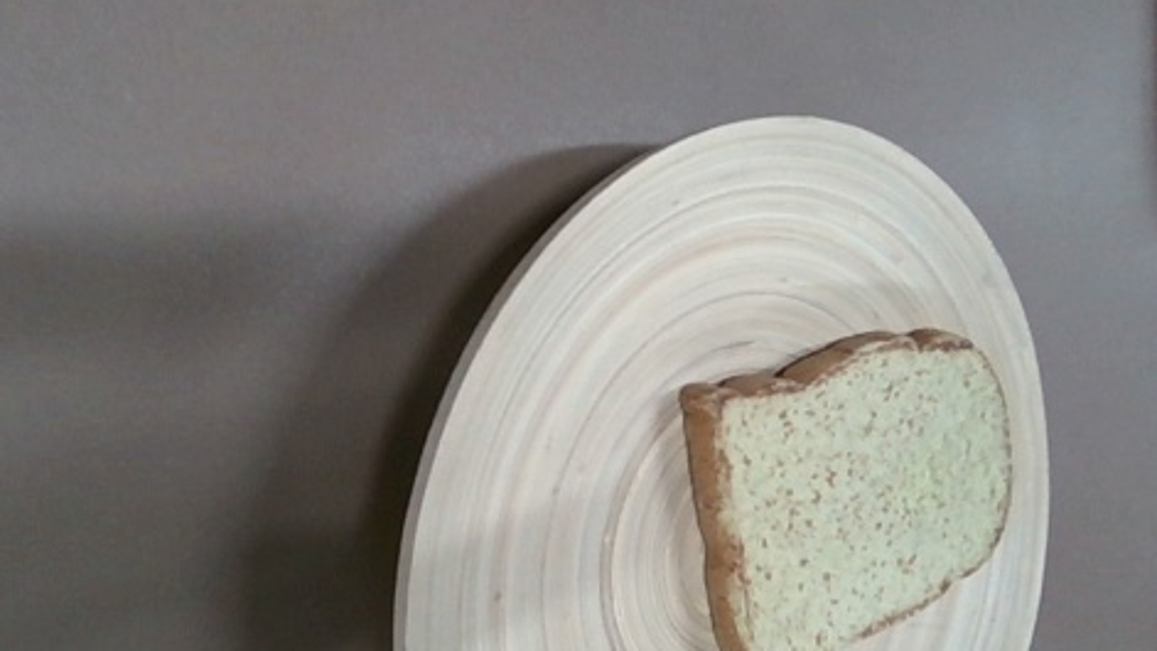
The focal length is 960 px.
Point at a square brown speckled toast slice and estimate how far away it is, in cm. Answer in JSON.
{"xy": [853, 504], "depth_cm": 34.8}
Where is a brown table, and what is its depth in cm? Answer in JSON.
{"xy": [104, 163], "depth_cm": 22.9}
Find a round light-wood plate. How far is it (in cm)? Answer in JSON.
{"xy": [595, 603], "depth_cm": 30.9}
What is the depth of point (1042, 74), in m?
0.469
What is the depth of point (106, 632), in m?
0.237
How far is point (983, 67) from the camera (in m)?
0.439
